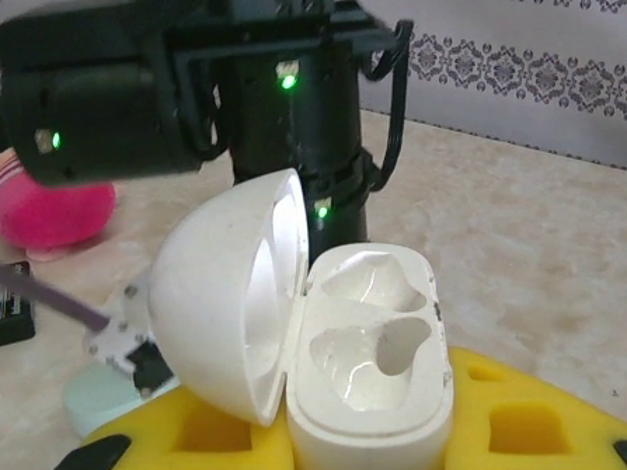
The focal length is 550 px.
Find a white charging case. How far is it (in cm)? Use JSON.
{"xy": [244, 324], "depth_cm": 6.1}
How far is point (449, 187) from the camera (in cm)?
59.0
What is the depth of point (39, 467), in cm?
26.9
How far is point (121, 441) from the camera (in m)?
0.062
